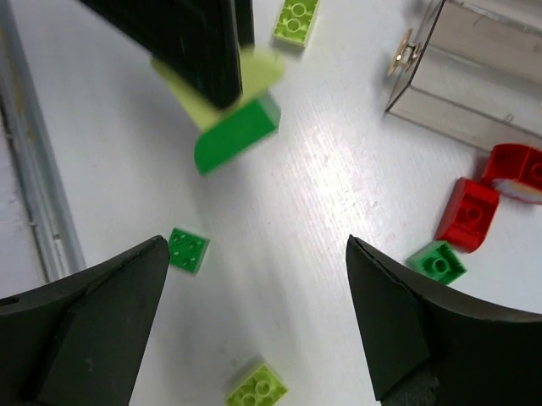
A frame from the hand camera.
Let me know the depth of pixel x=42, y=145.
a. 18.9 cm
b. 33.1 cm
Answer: b.
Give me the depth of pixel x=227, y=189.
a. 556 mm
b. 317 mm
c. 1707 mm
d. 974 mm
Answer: b.
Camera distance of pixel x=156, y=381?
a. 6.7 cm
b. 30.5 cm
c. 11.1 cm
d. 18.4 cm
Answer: b.
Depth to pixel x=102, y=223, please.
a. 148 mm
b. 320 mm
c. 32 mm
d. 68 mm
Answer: b.
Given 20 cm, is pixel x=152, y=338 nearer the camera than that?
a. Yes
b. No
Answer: b.
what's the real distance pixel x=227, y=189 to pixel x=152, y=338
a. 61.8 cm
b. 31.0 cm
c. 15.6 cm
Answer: c.
